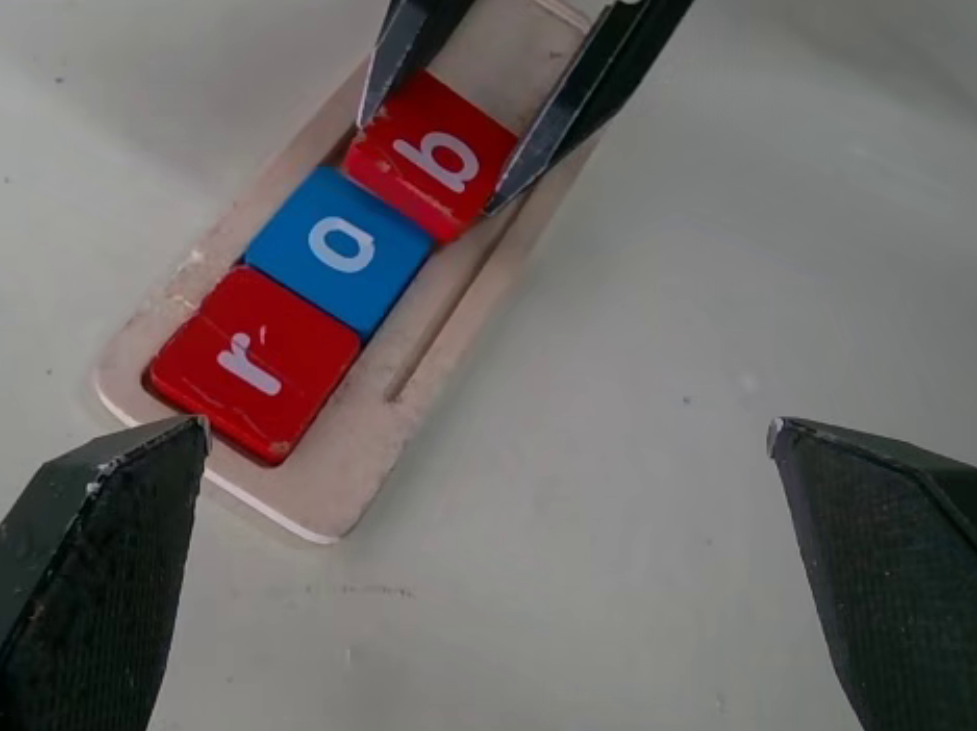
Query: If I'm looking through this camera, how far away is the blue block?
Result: 17.3 centimeters.
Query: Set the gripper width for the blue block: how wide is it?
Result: 3.1 centimeters.
